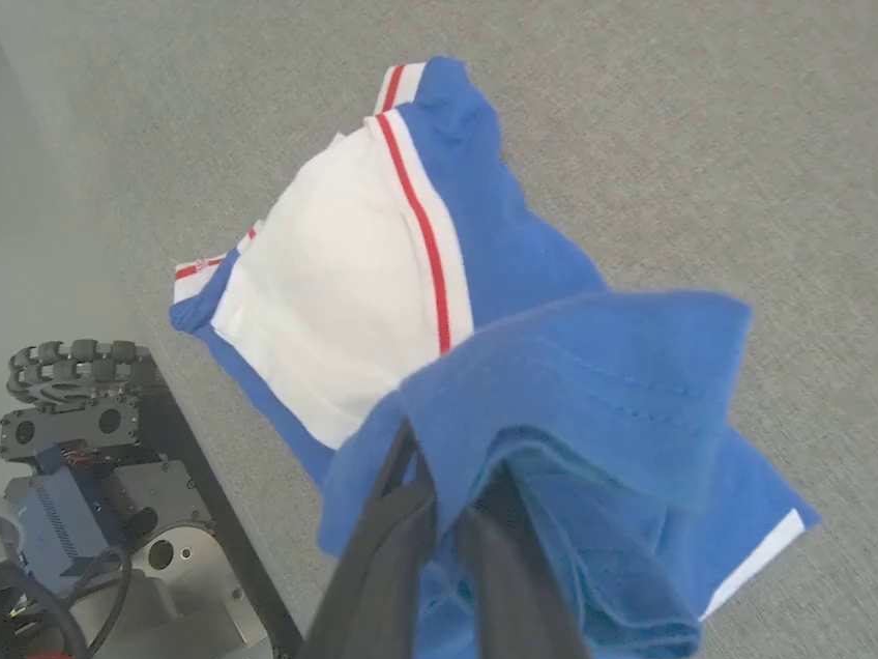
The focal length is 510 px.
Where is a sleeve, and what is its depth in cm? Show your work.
Pixel: (321, 299)
Edges: (223, 365), (510, 170)
Span in the image = sqrt((510 - 223)^2 + (365 - 170)^2) = 347 px
True span: about 16.3 cm
Distance from the camera = focal length * true span / span in the image = 510 * 16.3 / 347 = 24.0 cm
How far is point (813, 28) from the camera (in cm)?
23.5
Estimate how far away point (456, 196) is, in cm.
22.4
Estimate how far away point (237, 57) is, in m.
0.290
